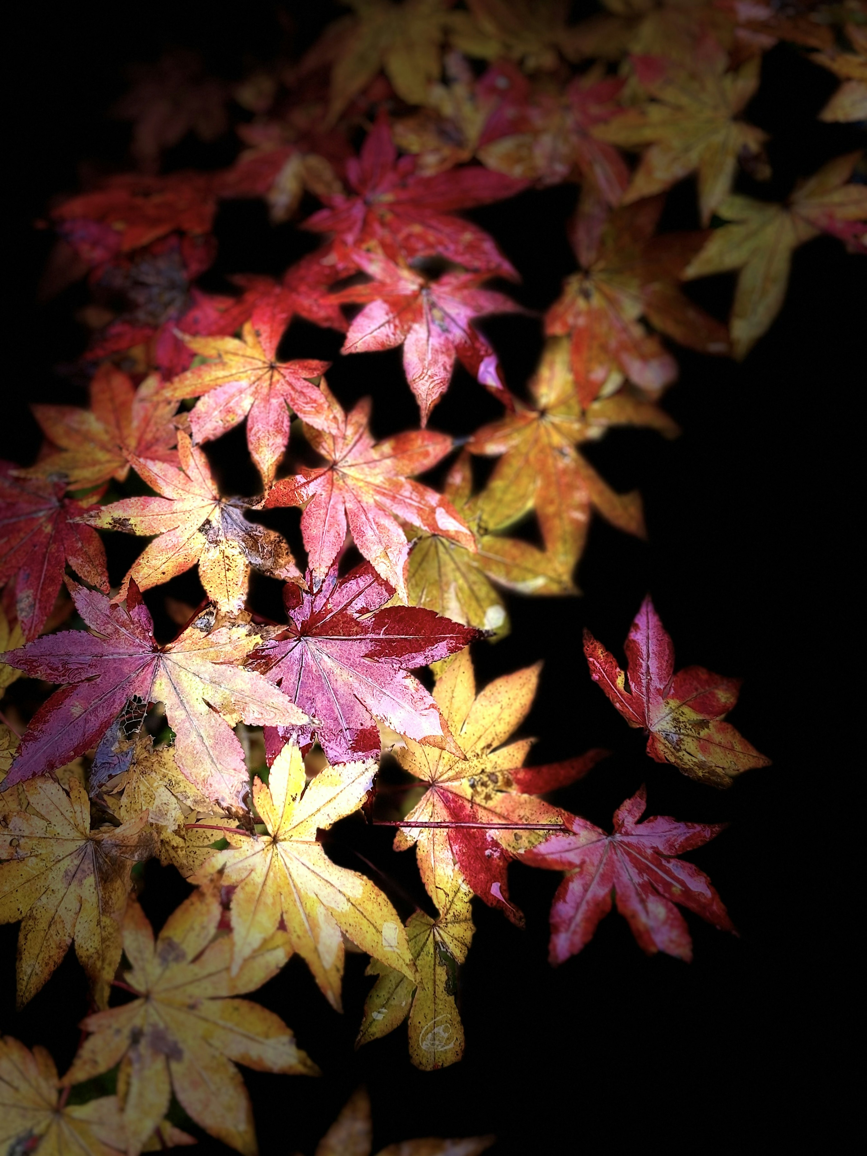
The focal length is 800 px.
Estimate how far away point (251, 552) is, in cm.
20.1
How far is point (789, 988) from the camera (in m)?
0.235
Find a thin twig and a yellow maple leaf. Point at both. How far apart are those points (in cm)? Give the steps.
Thin twig: pixel (473, 825), depth ≈ 20.5 cm
Yellow maple leaf: pixel (306, 875), depth ≈ 19.4 cm
Offset across the image ≈ 4.2 cm
Depth offset = 20.5 - 19.4 = 1.1 cm
Distance = √(offset across the image² + depth offset²) = √(4.2² + 1.1²) = 4.3 cm
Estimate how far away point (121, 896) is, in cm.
19.2
